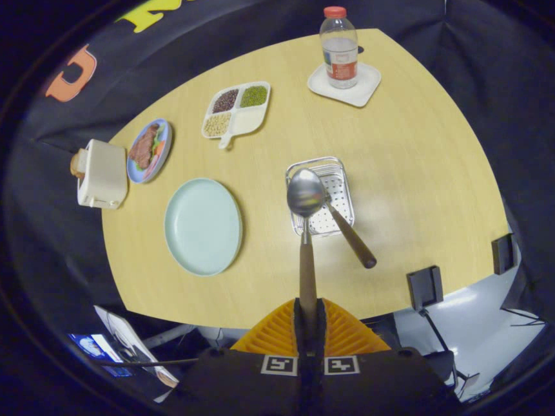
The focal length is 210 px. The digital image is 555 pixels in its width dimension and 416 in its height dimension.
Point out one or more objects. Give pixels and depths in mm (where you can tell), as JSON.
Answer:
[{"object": "water bottle", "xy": [340, 47]}, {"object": "fork", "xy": [350, 234]}, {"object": "wooden table", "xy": [414, 167], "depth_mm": 285}, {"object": "pale green plate", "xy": [202, 225], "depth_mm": 407}, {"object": "wire cutlery holder", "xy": [339, 173]}, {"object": "white toaster", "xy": [100, 173]}]

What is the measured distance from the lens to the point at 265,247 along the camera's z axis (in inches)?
14.20

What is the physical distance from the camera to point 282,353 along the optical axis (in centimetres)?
7.5

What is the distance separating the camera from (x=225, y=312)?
1.246 ft

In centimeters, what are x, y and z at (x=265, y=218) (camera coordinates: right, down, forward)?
(-2.1, 2.1, 36.7)

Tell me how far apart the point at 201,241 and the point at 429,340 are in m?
1.334

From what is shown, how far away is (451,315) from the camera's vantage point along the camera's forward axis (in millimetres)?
683

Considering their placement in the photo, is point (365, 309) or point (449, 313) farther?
point (449, 313)

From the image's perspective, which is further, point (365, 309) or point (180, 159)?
point (180, 159)

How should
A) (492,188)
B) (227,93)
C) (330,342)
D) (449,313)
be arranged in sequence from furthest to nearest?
(449,313) → (227,93) → (492,188) → (330,342)

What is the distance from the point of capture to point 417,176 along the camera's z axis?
0.924 ft

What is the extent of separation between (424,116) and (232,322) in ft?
2.043

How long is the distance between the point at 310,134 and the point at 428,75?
1.150 feet

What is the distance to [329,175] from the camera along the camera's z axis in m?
0.330

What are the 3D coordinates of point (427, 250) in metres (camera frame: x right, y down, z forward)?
(0.235, 0.079, 0.260)

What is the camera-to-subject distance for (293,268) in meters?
0.339

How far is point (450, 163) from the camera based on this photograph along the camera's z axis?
260 millimetres

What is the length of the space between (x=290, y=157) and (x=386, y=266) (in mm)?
271
